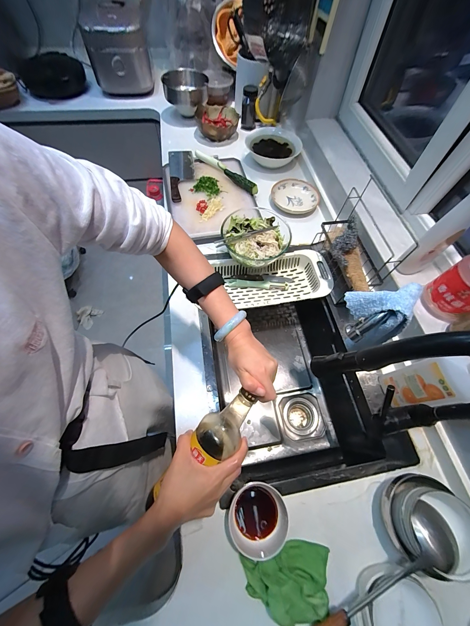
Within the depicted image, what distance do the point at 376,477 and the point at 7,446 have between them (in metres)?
0.653

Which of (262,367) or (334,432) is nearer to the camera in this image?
(262,367)

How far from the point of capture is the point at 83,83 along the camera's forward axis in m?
1.264

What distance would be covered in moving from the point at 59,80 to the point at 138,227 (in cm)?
161.9

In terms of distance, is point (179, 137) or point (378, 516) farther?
point (179, 137)

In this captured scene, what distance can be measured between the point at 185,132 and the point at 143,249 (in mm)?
1104

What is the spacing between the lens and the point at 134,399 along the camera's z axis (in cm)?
43.7

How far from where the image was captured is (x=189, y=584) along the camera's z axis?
0.438m

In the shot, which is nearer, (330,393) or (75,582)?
(75,582)

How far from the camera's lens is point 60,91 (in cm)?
124.0

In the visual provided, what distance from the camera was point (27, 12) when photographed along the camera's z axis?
124.4 cm

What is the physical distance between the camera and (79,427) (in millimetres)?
336

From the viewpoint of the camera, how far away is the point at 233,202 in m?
0.865

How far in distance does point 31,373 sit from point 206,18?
164.6cm

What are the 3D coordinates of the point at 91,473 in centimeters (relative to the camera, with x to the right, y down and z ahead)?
(-20.6, 23.0, 33.8)

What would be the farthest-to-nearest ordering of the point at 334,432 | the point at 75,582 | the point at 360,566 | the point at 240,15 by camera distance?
1. the point at 240,15
2. the point at 334,432
3. the point at 360,566
4. the point at 75,582

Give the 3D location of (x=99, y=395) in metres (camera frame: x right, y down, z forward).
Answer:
(-0.208, 0.127, 0.365)

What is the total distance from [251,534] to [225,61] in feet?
5.999

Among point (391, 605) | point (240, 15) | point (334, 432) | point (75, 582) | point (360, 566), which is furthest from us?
point (240, 15)

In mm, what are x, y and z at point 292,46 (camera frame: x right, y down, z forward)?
(200, -923, 818)

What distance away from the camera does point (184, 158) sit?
39.18 inches

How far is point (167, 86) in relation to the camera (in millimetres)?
1034

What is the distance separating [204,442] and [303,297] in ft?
1.785
